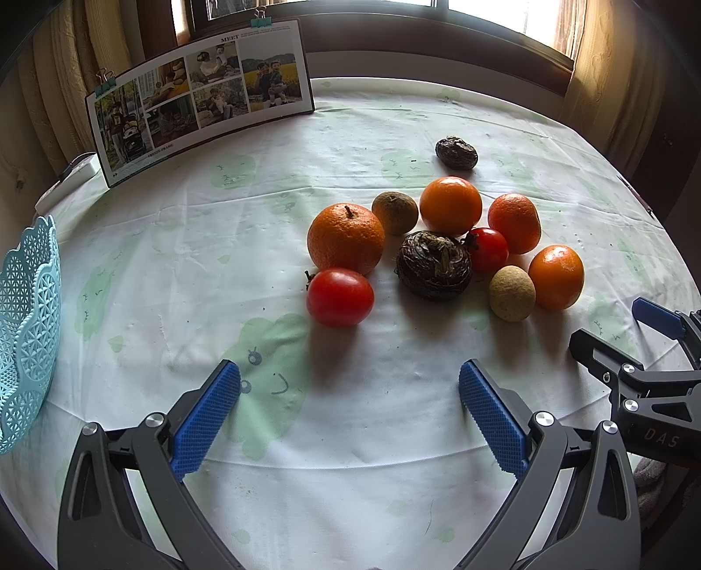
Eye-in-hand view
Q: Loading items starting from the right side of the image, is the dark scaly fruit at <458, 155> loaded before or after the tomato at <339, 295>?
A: Before.
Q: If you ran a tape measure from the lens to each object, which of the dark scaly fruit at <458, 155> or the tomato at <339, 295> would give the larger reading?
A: The dark scaly fruit.
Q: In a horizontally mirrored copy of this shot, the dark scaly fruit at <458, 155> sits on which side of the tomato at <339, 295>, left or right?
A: Left.
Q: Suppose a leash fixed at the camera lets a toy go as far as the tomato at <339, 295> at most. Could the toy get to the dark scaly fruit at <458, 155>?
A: No.
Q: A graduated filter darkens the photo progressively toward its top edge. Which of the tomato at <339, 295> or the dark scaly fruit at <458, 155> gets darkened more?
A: The dark scaly fruit.
